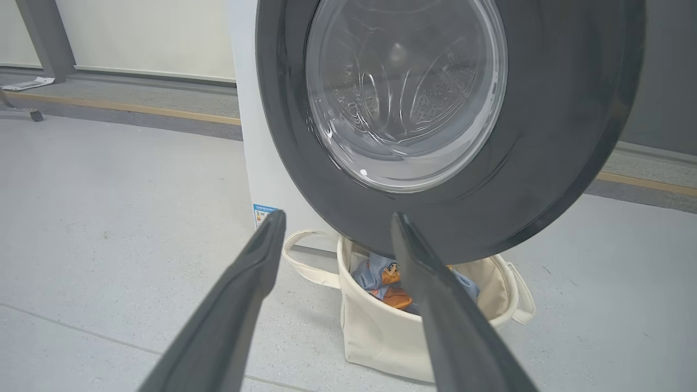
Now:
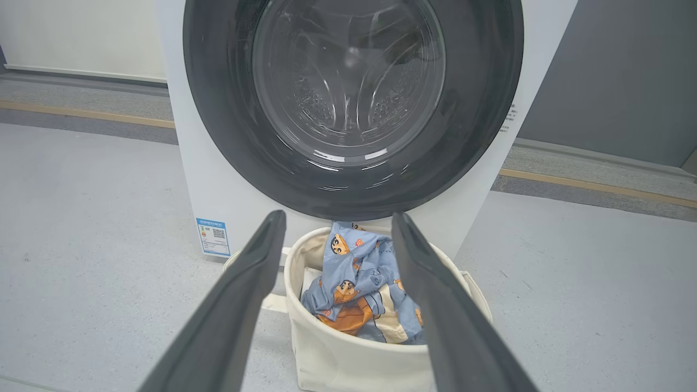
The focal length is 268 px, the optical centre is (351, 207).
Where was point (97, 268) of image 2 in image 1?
[166, 246]
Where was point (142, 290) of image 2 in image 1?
[205, 267]
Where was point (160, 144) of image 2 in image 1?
[214, 138]
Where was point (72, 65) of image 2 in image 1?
[133, 65]
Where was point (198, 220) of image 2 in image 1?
[255, 205]
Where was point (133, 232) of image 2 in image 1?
[195, 216]
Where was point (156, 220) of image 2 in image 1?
[213, 206]
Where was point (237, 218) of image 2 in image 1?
[290, 205]
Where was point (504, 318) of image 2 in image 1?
[546, 312]
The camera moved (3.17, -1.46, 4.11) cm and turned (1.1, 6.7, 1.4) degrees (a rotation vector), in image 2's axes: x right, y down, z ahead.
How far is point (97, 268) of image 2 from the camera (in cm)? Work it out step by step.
Same point in image 1: (166, 246)
Lens distortion: too large to triangulate
Depth ≈ 65.5 cm
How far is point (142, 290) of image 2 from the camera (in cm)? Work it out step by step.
Same point in image 1: (205, 267)
Lens distortion: too large to triangulate
Depth ≈ 62.7 cm
